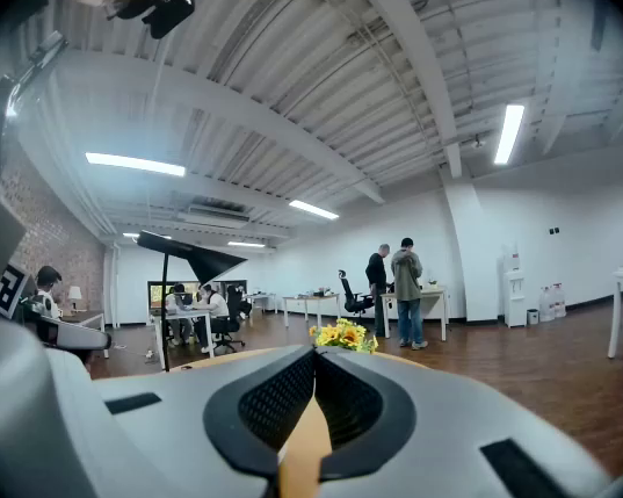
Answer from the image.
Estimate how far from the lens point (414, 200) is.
That's 315.9 centimeters.
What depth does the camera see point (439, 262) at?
279.9 centimeters or so.
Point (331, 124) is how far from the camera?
It's 199.3 centimeters away.
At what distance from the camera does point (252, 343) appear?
Approximately 279.1 centimeters.
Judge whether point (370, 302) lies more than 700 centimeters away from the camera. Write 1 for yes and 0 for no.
0
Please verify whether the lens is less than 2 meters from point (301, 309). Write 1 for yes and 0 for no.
0
